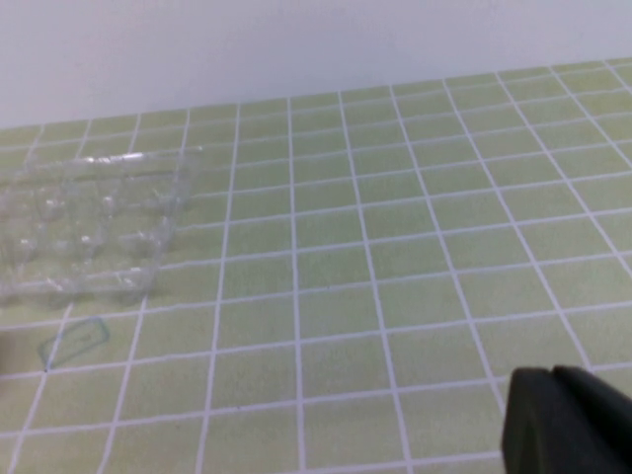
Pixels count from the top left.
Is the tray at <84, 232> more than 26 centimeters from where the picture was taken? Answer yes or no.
yes
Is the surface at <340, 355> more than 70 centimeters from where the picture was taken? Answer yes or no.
no
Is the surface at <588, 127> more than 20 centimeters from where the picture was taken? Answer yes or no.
yes
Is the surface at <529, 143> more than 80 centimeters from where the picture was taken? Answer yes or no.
no
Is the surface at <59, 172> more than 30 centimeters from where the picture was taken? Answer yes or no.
yes
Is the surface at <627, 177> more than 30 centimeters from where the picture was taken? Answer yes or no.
yes
